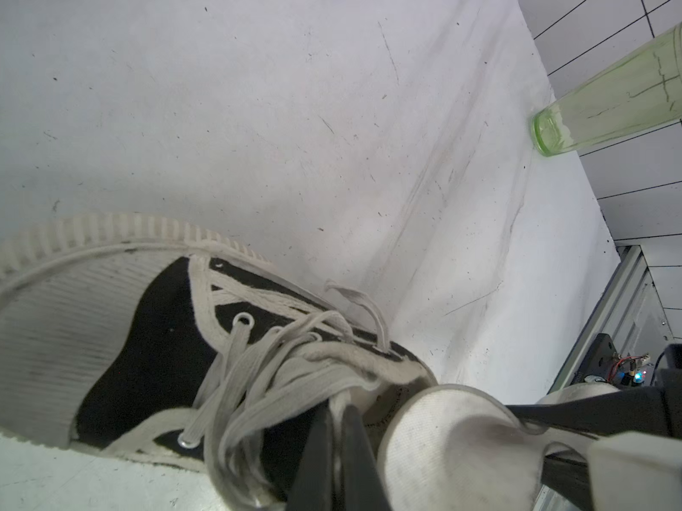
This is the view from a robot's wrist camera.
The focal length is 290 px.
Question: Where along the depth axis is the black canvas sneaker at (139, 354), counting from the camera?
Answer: ~12 cm.

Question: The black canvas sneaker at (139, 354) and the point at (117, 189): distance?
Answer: ~11 cm.

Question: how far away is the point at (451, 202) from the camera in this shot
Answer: ~31 cm.

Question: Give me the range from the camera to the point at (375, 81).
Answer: ~27 cm.

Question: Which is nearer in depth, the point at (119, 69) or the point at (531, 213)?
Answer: The point at (119, 69).

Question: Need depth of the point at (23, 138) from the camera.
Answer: ~15 cm.

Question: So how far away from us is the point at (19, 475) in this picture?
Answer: ~14 cm.

